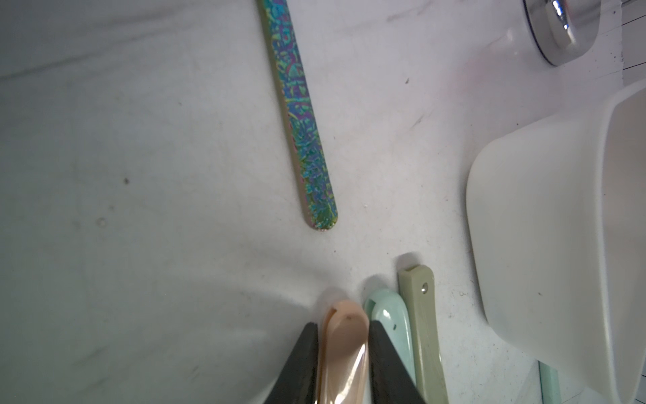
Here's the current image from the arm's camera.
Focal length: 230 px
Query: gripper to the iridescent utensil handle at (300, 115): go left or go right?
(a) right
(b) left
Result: (b) left
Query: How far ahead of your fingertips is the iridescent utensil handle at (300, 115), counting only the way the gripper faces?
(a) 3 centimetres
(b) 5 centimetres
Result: (a) 3 centimetres
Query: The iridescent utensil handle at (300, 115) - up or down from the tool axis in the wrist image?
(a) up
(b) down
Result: (a) up
